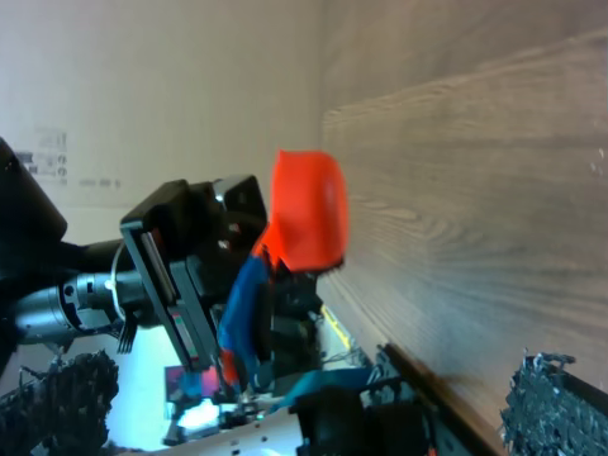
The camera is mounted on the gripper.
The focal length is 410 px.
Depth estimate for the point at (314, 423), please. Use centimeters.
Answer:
40.7 centimeters
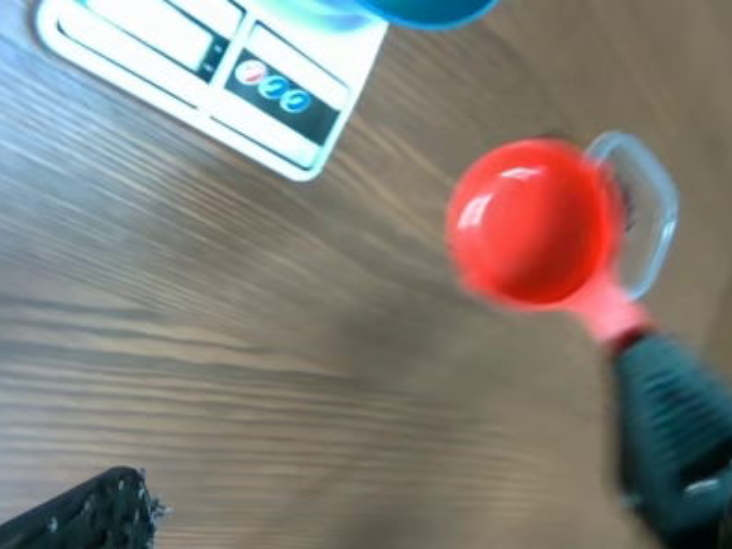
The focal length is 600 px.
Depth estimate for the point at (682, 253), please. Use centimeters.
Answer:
73.3 centimeters
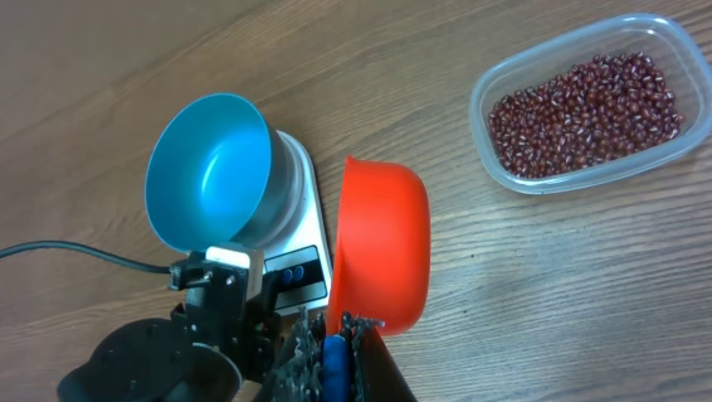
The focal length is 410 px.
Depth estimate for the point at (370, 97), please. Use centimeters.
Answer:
47.2 centimeters
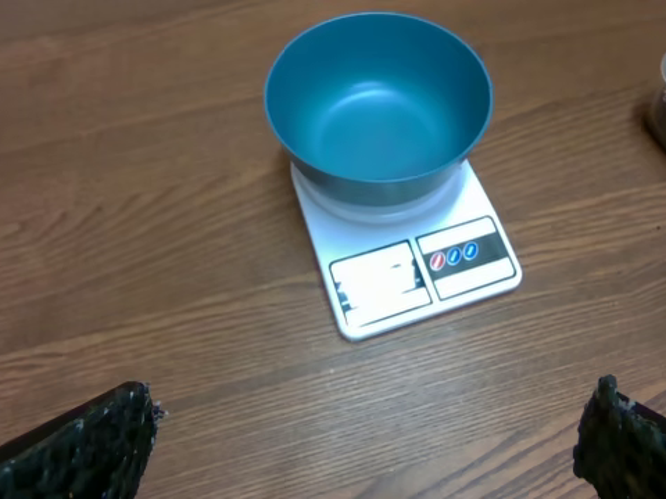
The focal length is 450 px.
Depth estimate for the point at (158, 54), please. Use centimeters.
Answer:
51.3 centimeters
